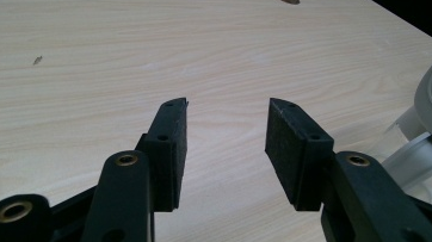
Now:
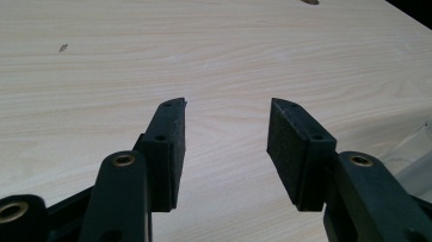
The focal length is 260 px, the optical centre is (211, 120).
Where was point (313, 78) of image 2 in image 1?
[292, 78]
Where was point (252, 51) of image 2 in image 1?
[231, 55]
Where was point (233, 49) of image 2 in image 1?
[212, 53]
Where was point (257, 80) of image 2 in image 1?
[235, 84]
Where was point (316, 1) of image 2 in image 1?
[297, 1]
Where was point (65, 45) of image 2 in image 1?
[39, 58]
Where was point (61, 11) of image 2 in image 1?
[36, 22]
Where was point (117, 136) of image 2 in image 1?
[92, 148]
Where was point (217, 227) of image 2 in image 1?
[194, 235]
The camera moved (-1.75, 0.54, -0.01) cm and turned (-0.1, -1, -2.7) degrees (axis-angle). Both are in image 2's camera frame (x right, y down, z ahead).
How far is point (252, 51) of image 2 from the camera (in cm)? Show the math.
Match in image 1: (231, 55)
Lens distortion: small
Without the rotation = (231, 55) rotated by (0.1, 1, 2.7) degrees = (239, 56)
Disparity in x = 239 - 252 = -13 px
Pixels from centre = 239 - 211 = 28 px
Depth = (focal length * move right - pixels from centre * move ahead) / disparity = (260 * (-1.75) - 28 * (-0.01)) / (-13) = (-455 - (-0.28)) / (-13) = -454.72 / (-13) = 35.0 cm
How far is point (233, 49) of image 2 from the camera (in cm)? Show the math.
Match in image 1: (212, 53)
Lens distortion: small
Without the rotation = (212, 53) rotated by (0.1, 1, 2.7) degrees = (220, 53)
Disparity in x = 220 - 233 = -13 px
Pixels from centre = 220 - 211 = 9 px
Depth = (focal length * move right - pixels from centre * move ahead) / disparity = (260 * (-1.75) - 9 * (-0.01)) / (-13) = (-455 - (-0.09)) / (-13) = -454.91 / (-13) = 35.0 cm
